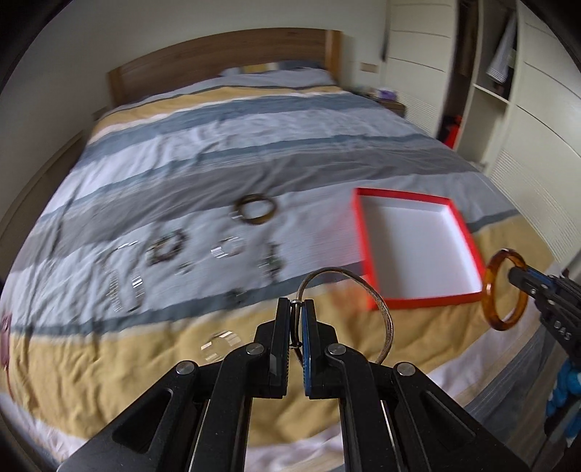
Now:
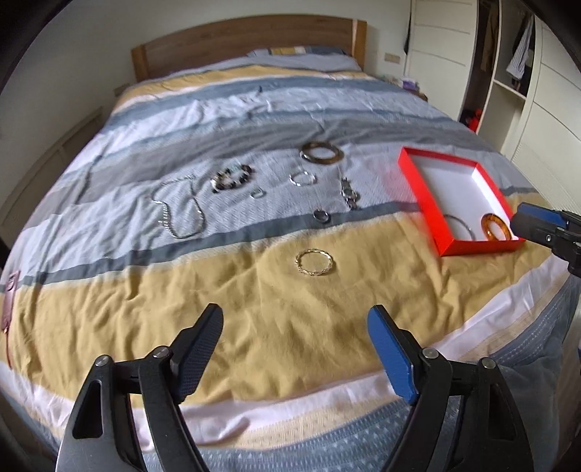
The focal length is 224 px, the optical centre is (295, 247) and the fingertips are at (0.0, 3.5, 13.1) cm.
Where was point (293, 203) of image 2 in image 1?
[213, 279]
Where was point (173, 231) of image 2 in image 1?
[119, 303]
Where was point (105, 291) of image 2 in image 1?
[76, 352]
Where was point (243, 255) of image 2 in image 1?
[168, 334]
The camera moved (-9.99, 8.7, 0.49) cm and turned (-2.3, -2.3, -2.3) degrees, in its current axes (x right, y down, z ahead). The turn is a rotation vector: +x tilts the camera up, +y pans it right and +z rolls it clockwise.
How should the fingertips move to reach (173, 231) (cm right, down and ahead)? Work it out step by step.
Match in image 1: (119, 303)
Lens distortion: too large to triangulate
Estimated depth ≈ 26.7 cm
Right of the camera ≈ -16.2 cm
Down from the camera ≈ -2.2 cm
Offset = (right, down, depth) - fingertips = (-16.2, -2.2, 26.7) - (0.0, 3.5, 13.1) = (-16.2, -5.7, 13.6) cm
Between the fingers? no
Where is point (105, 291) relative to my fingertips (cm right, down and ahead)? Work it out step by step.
Match in image 1: (76, 352)
Lens distortion: too large to triangulate
Estimated depth ≈ 20.7 cm
Right of the camera ≈ -24.4 cm
Down from the camera ≈ 5.6 cm
Offset = (right, down, depth) - fingertips = (-24.4, 5.6, 20.7) - (0.0, 3.5, 13.1) = (-24.4, 2.1, 7.6) cm
Between the fingers? no
